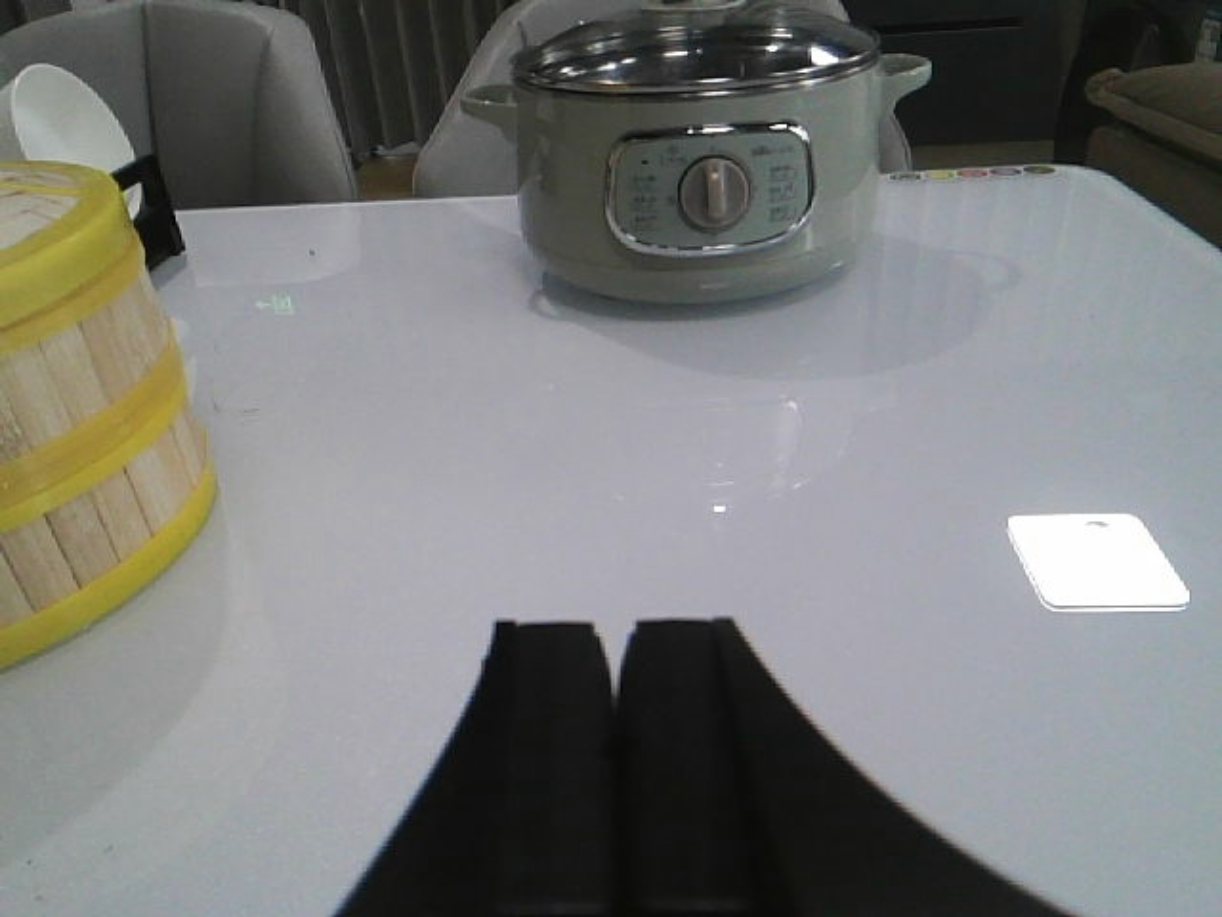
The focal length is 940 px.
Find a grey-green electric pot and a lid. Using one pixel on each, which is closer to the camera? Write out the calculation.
Grey-green electric pot: at (697, 134), depth ≈ 52.5 cm
Lid: at (669, 58), depth ≈ 60.5 cm
Comparison: 52.5 < 60.5
Closer to the camera: grey-green electric pot
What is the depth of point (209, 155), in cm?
98.5
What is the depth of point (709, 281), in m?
0.572
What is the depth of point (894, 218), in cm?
74.3
